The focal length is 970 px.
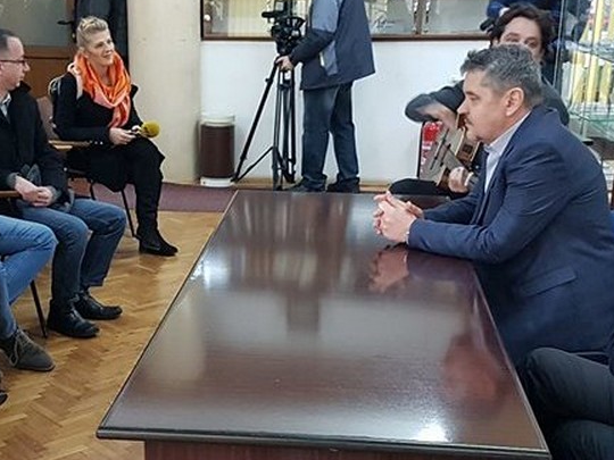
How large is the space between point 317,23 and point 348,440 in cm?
498

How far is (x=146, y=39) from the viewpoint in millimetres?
6641

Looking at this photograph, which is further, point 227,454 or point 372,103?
point 372,103

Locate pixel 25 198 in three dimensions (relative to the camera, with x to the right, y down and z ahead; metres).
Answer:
(-1.15, -0.13, 3.89)

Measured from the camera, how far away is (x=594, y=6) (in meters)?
4.32

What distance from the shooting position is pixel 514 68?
8.51 ft

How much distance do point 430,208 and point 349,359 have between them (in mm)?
1448

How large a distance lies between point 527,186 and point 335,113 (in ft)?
13.5

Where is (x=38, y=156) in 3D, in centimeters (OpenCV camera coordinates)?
(-119, -33, 422)

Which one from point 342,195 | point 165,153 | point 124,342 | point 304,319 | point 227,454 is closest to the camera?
point 227,454

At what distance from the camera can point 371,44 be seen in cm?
653

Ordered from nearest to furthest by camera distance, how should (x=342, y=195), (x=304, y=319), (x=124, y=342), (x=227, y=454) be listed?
(x=227, y=454)
(x=304, y=319)
(x=342, y=195)
(x=124, y=342)

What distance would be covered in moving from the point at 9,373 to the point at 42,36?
4.69 m

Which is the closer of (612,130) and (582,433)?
(582,433)

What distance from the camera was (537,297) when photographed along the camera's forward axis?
8.32 feet

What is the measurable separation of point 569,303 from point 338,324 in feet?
2.61

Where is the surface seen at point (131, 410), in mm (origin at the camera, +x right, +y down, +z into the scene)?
(-285, 293, 1545)

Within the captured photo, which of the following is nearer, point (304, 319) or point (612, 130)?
point (304, 319)

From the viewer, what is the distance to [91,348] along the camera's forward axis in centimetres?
388

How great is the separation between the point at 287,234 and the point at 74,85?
2628 millimetres

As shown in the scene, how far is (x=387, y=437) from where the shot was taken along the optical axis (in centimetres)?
150

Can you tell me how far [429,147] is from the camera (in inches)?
215

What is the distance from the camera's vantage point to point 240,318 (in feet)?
6.45
